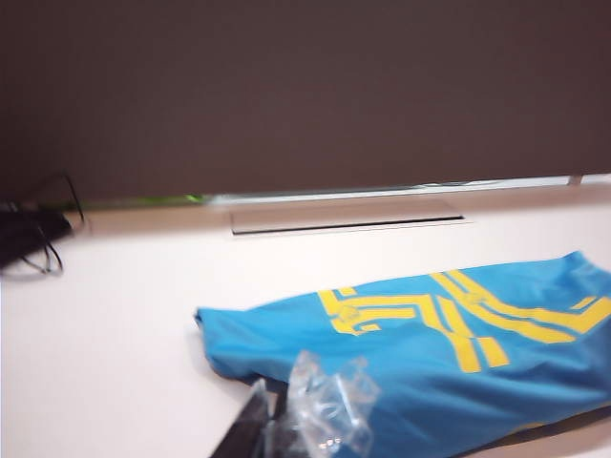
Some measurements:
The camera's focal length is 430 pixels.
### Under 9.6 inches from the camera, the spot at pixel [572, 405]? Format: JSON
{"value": false}

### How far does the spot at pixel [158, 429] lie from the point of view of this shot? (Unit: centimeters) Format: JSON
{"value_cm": 32.7}

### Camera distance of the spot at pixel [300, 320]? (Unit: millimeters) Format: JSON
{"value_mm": 428}

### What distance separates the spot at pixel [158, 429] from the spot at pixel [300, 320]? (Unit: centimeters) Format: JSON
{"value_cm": 15.7}

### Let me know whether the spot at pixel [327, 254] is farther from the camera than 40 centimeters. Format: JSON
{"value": true}

